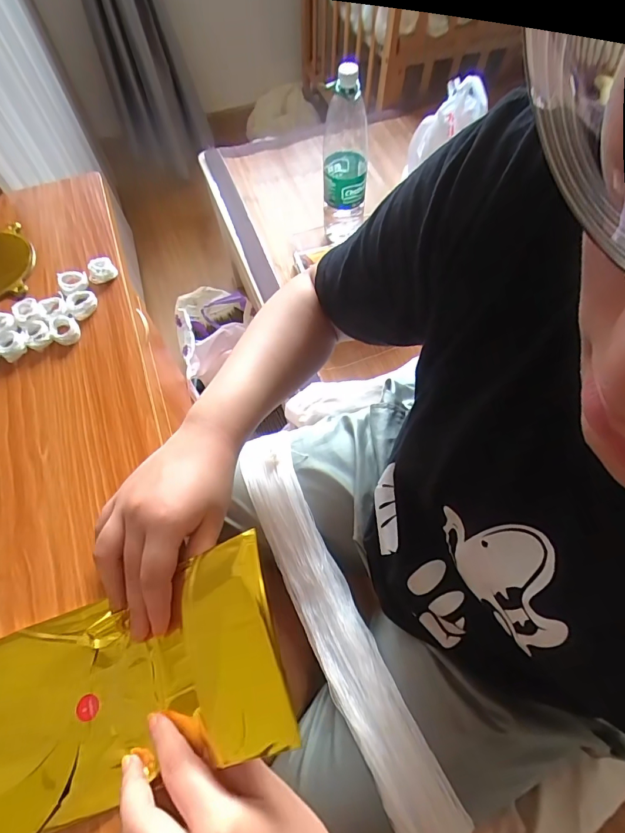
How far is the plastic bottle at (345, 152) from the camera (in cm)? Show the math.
Edge pixels: (346, 60), (345, 240)
Physical span ≈ 34.8 cm
Span in pixels = √((346 − 345)² + (240 − 60)²) = 180 px
Focal length ≈ 420 px
Distance = focal length × physical span ÷ span in pixels = 420 × 34.8 ÷ 180 = 81.2 cm
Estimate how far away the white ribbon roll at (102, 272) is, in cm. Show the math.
Edge pixels: (87, 271), (118, 271)
Physical span ≈ 3.4 cm
Span in pixels = 118 − 87 = 31 px
Distance = focal length × physical span ÷ span in pixels = 420 × 3.4 ÷ 31 = 46.1 cm
